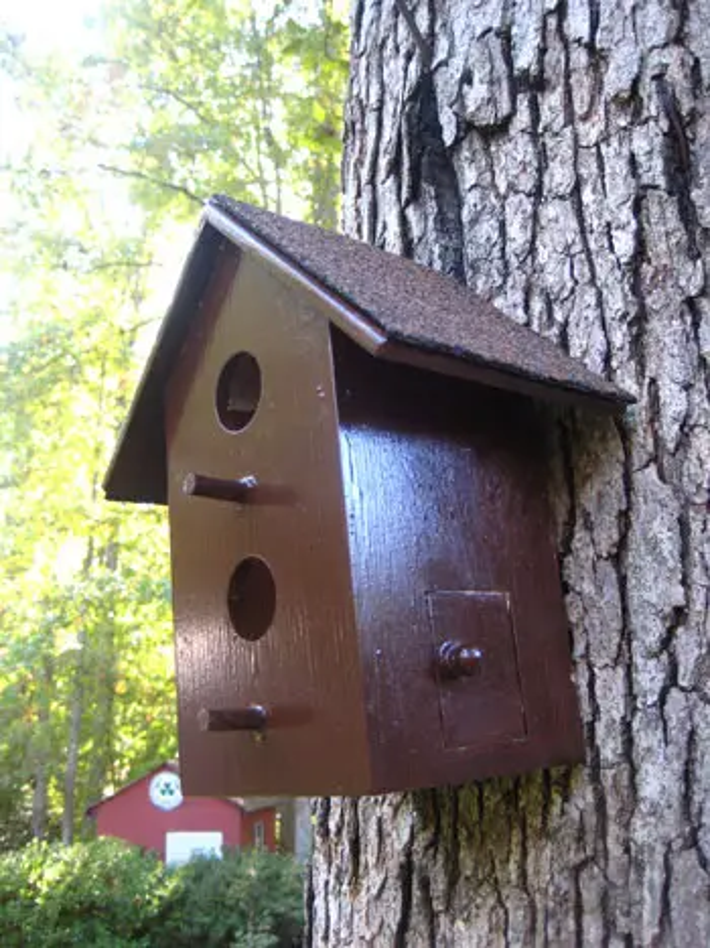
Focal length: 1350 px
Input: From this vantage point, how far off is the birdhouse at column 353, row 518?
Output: approximately 632 mm
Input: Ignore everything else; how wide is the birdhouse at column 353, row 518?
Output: approximately 237 mm
